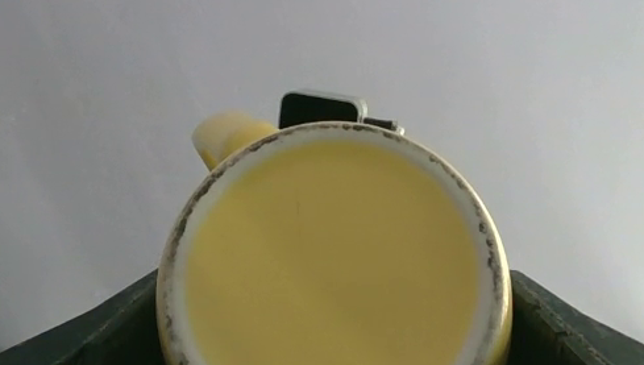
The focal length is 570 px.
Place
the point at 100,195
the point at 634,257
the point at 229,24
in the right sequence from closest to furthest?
the point at 229,24, the point at 100,195, the point at 634,257

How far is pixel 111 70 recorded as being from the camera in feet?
2.092

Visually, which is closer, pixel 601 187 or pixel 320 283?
pixel 320 283

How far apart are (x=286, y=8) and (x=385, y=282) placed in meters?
0.558

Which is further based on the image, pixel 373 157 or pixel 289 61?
pixel 289 61

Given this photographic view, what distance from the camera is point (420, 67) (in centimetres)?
65.1

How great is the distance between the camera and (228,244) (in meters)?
0.114

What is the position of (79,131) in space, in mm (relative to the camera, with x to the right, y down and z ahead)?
(-274, -58, 658)

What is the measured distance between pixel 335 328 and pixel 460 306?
23 mm

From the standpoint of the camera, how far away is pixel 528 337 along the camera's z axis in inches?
4.13

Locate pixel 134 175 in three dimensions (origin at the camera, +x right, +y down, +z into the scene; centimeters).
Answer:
(-21.9, -0.7, 67.9)

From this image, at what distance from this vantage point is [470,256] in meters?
0.107

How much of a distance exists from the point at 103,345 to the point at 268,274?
3.2 cm

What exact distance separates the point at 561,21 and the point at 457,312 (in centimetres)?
62.8

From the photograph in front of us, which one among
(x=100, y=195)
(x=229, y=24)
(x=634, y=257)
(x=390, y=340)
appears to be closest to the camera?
(x=390, y=340)

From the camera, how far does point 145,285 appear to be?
124 millimetres

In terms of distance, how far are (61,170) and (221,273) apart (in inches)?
24.77

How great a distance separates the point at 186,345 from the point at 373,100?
0.578m

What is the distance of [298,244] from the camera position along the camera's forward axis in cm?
11.3

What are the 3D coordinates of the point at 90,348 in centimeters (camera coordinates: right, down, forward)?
(-3.6, 2.6, 8.9)

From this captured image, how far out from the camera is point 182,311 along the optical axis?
0.350ft

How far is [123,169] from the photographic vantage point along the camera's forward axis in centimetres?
67.6

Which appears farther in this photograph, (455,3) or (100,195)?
(100,195)
